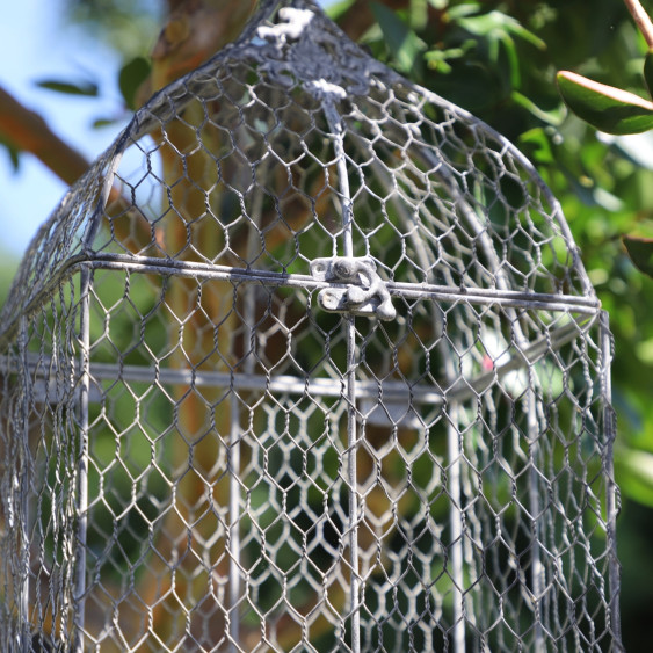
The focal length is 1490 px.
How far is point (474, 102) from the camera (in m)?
0.852
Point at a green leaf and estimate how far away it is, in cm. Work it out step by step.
Location: (499, 27)
Edges: (458, 19), (545, 44)
Apparent span = √((545 - 458)² + (44 - 19)²) = 91 px
Real span ≈ 5.2 cm
Distance from the camera = focal length × real span / apparent span = 1490 × 5.2 / 91 = 85.1 cm
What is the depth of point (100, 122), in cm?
96.7
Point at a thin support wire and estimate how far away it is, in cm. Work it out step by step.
Location: (82, 462)
Edges: (79, 650), (86, 267)
Apparent span = √((86 - 79)² + (650 - 267)²) = 383 px
Real span ≈ 16.5 cm
Distance from the camera = focal length × real span / apparent span = 1490 × 16.5 / 383 = 64.2 cm
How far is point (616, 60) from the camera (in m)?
0.886
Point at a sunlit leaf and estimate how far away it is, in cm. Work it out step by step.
Location: (70, 87)
Edges: (36, 82), (98, 91)
Apparent span = √((98 - 36)² + (91 - 82)²) = 63 px
Real span ≈ 3.9 cm
Distance from the camera = focal length × real span / apparent span = 1490 × 3.9 / 63 = 92.2 cm
